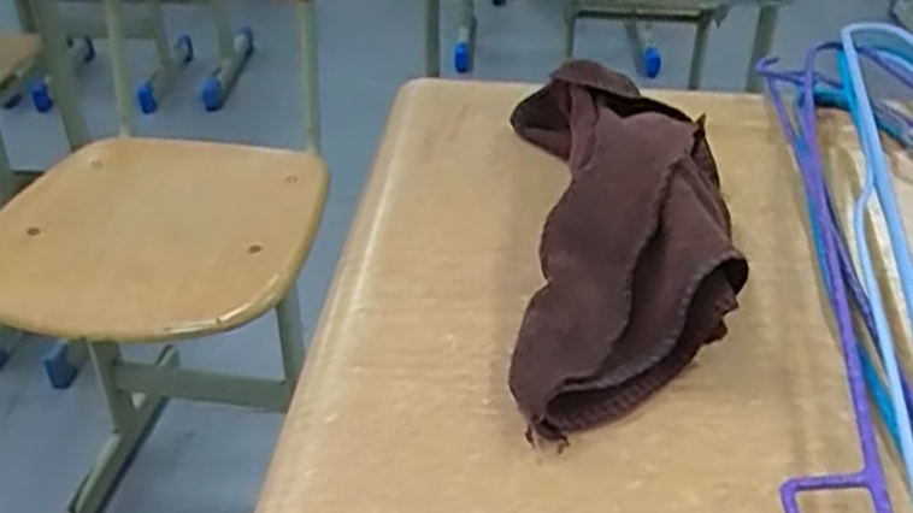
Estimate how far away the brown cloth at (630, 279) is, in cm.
38.7
